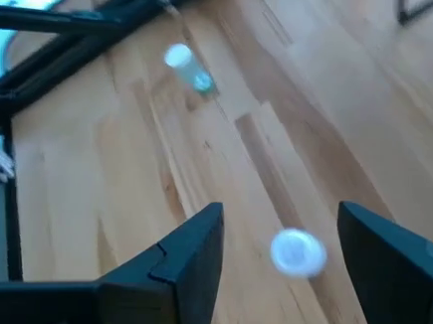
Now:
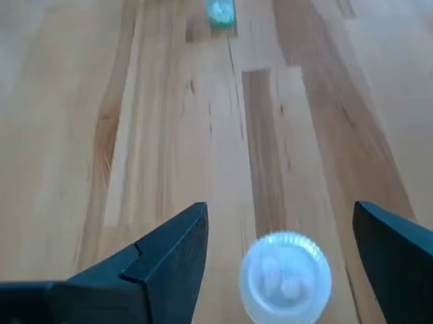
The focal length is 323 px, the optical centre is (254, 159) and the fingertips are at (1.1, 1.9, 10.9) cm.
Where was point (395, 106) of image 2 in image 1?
[340, 105]
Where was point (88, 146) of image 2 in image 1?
[167, 211]
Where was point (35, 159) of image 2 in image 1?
[142, 229]
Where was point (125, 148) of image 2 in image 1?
[190, 207]
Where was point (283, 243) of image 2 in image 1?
[289, 239]
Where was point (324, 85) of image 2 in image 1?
[289, 109]
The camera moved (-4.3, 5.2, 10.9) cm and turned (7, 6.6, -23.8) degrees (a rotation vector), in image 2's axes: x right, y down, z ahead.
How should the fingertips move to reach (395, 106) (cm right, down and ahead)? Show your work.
Match in image 1: (340, 105)
Lens distortion: small
With the camera's turn undone = (340, 105) rotated by (-7, -6.6, 23.8) degrees = (308, 175)
Parallax in x = 308 - 395 = -87 px
Pixels from centre = 308 - 254 = 54 px
Depth = (focal length * move right - pixels from centre * move ahead) / parallax = (323 * (-4.3) - 54 * 10.9) / (-87) = (-1388.9 - 588.6) / (-87) = -1977.5 / (-87) = 22.7 cm
Right of the camera = (x - centre x) * depth / focal length = (395 - 254) * 22.7 / 323 = 9.9 cm
Down from the camera = (y - centre y) * depth / focal length = (106 - 159) * 22.7 / 323 = -3.7 cm
Offset = (right, down, depth) - fingertips = (9.9, -3.7, 22.7) - (1.1, 1.9, 10.9) = (8.8, -5.6, 11.8) cm
Between the fingers? no
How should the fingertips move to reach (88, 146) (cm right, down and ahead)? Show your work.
Match in image 1: (167, 211)
Lens distortion: small
With the camera's turn undone = (167, 211) rotated by (-7, -6.6, 23.8) degrees = (101, 204)
Parallax in y = 204 - 146 = 58 px
Pixels from centre = 204 - 159 = 45 px
Depth = (focal length * move down - pixels from centre * move ahead) / parallax = (323 * 5.2 - 45 * 10.9) / 58 = (1679.6 - 490.5) / 58 = 1189.1 / 58 = 20.5 cm
Right of the camera ≈ -10.7 cm
Down from the camera ≈ -0.8 cm
Offset = (right, down, depth) - fingertips = (-10.7, -0.8, 20.5) - (1.1, 1.9, 10.9) = (-11.8, -2.7, 9.6) cm
Between the fingers? no
